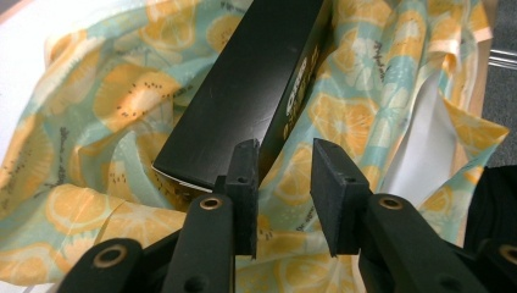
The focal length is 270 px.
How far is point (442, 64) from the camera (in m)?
0.178
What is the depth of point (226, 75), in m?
0.154
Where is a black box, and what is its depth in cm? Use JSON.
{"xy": [244, 106], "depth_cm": 14.2}
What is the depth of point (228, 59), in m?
0.160
